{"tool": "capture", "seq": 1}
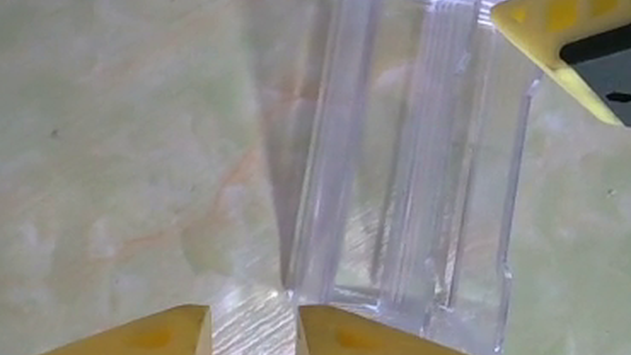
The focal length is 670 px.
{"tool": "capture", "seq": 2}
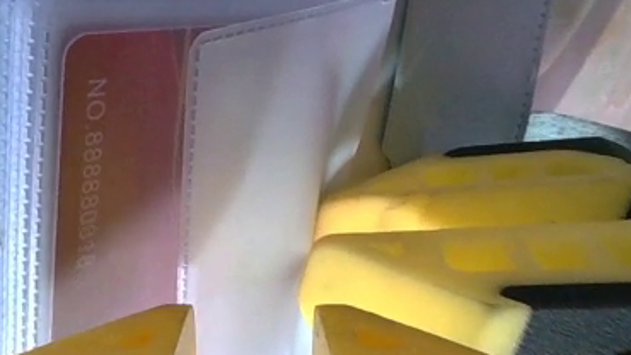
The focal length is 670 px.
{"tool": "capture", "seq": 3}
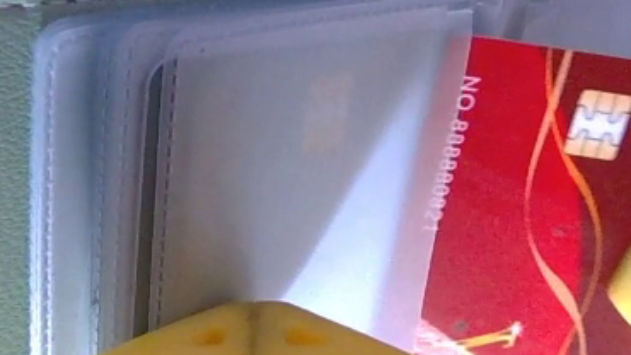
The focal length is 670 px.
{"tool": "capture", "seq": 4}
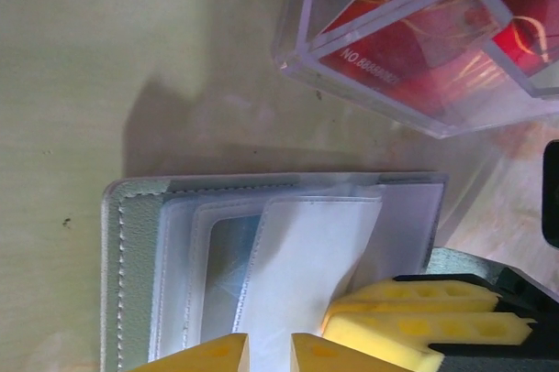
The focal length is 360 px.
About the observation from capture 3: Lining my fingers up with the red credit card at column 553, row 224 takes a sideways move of 49 mm to the right.
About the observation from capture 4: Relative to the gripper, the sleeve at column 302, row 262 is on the right.
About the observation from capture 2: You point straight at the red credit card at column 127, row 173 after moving 18 mm to the left and 16 mm up.
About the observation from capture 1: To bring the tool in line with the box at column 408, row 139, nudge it right.
